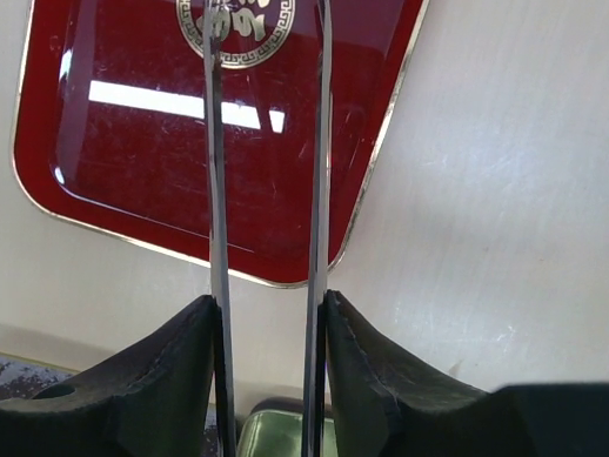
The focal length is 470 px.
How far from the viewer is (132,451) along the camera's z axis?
0.062 meters

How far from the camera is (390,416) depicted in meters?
0.053

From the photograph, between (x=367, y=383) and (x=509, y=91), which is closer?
(x=367, y=383)

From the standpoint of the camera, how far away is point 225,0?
0.715 feet

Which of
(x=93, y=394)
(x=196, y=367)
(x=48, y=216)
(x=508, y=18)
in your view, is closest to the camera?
(x=93, y=394)

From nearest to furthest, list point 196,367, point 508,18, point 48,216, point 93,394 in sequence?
point 93,394 < point 196,367 < point 508,18 < point 48,216

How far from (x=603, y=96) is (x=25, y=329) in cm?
32.5

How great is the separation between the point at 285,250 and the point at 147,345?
0.144 m

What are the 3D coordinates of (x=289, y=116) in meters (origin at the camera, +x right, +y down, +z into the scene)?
(-0.007, -0.054, 0.227)

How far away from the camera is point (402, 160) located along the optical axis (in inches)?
9.03

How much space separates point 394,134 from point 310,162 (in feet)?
0.139

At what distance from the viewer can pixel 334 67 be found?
0.221 meters

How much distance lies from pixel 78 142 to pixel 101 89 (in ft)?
0.097

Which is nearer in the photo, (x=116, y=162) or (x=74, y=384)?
(x=74, y=384)

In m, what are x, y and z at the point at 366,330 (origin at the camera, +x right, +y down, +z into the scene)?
(0.014, 0.024, 0.108)

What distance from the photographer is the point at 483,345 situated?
0.809ft

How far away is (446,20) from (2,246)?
0.256m

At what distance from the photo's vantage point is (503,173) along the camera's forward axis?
0.229 m

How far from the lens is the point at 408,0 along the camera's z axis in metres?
0.211

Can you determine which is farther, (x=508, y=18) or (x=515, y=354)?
(x=515, y=354)

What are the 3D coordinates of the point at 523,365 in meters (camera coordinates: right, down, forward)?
(0.117, 0.073, 0.248)

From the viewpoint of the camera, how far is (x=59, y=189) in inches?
9.25

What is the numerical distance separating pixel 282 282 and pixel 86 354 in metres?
0.129
